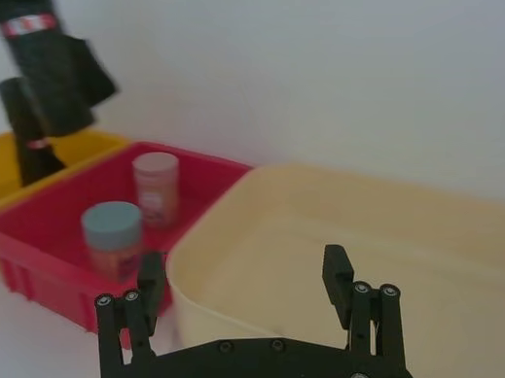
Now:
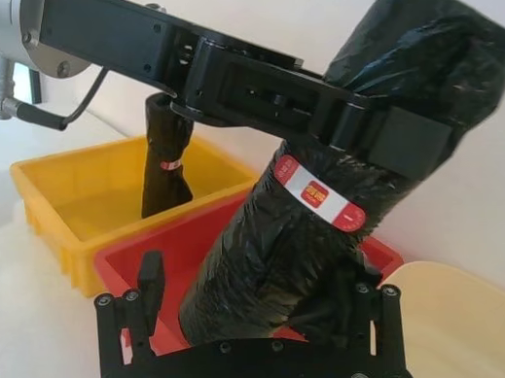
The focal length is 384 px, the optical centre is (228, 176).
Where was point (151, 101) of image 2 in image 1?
[3, 86]
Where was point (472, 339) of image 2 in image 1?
[319, 215]
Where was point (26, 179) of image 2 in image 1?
out of view
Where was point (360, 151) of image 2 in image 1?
moved
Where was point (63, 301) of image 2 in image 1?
out of view
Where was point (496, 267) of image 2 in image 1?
[320, 154]
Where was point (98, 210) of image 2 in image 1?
out of view
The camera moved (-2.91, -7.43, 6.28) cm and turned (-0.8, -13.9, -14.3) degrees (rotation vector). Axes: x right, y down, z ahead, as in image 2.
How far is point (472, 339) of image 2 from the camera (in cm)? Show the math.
In image 1: (319, 215)
Lens distortion: small
Without the rotation = (319, 215) rotated by (0.8, 13.9, 14.3) degrees = (411, 248)
Shift in y = 248 - 339 = -91 px
Pixels from centre = 248 - 176 = 72 px
Depth = (focal length * move down - pixels from centre * move ahead) / shift = (384 * (-7.43) - 72 * 6.28) / (-91) = (-2853.12 - 452.16) / (-91) = -3305.28 / (-91) = 36.3 cm
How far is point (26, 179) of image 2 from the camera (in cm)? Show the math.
In image 1: out of view, so can't triangulate
Depth by eye ~ 40.2 cm
